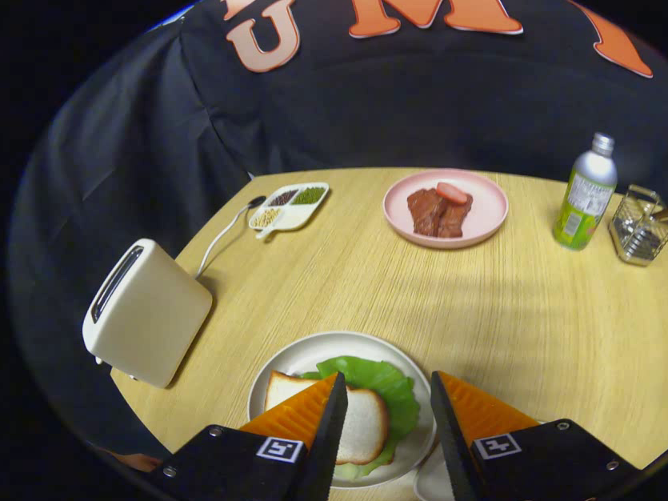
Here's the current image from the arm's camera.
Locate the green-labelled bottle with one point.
(584, 193)
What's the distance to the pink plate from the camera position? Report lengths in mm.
372
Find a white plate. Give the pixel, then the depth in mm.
(285, 358), 278 mm
